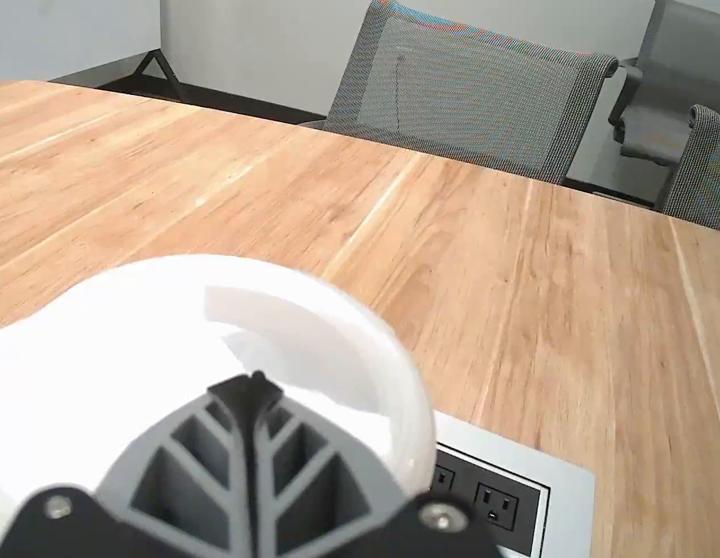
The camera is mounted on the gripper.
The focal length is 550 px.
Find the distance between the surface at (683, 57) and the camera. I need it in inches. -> 78.9
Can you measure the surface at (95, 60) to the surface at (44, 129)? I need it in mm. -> 1877
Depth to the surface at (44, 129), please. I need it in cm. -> 72.3
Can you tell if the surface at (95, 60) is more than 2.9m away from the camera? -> nope
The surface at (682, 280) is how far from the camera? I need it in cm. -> 65.2
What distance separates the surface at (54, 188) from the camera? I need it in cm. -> 58.8
